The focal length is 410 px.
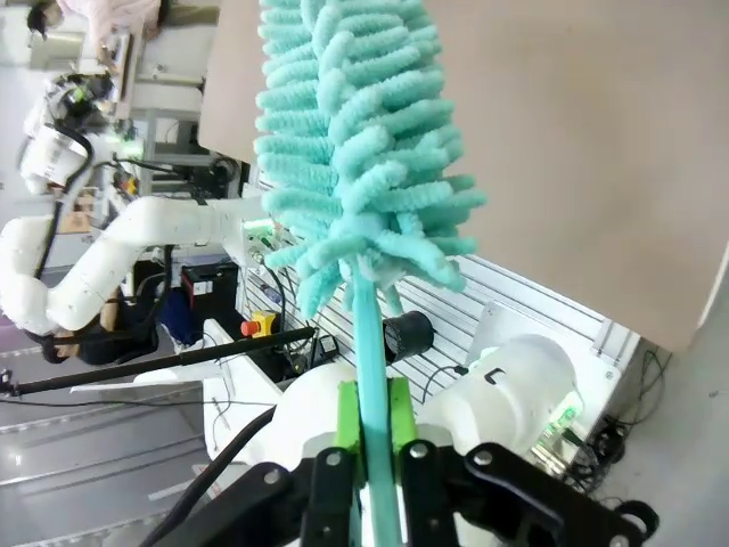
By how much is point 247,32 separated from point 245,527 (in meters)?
1.02

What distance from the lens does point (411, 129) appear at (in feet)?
0.38

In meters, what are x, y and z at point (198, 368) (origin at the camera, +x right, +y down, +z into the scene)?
(-0.391, 0.204, 0.902)

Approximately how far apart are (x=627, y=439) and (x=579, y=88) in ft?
4.29

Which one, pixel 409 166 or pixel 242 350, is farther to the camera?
pixel 242 350

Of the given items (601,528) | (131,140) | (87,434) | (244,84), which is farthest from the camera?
(87,434)

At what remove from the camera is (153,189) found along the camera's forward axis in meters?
2.35

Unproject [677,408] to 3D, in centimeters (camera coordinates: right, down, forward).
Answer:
(103.4, 41.8, 103.4)

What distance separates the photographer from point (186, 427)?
13.433ft

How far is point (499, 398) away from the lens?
42.6 cm

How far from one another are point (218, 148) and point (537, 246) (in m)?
0.85

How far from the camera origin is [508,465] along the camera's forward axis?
0.09 meters

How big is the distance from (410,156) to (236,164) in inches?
108.14

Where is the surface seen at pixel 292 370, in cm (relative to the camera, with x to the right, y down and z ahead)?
(-19.3, 23.6, 106.4)

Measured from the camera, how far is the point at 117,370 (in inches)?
21.28

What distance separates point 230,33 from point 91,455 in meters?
4.25

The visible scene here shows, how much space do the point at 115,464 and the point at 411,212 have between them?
4.49 metres

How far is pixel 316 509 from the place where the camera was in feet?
0.27

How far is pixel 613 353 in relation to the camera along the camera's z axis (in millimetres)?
485

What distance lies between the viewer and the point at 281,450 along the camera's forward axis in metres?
0.36

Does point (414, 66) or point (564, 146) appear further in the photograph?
point (564, 146)

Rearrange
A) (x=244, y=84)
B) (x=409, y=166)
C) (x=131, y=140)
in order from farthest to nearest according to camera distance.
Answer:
(x=131, y=140) > (x=244, y=84) > (x=409, y=166)

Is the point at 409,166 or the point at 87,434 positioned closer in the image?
the point at 409,166
